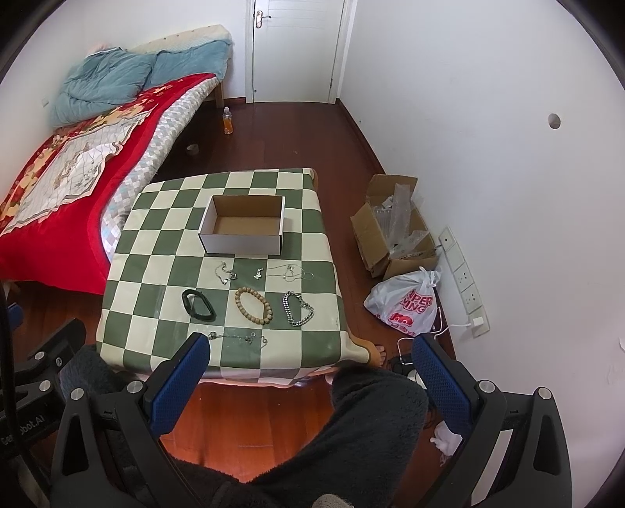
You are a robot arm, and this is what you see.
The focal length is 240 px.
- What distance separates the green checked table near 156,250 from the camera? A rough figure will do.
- About 502 millimetres.
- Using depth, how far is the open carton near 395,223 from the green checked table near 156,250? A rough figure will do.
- About 930 millimetres apart.
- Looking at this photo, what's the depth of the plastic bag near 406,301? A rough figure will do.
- Estimated at 790 millimetres.
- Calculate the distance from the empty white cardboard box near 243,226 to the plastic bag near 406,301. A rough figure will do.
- About 590 millimetres apart.
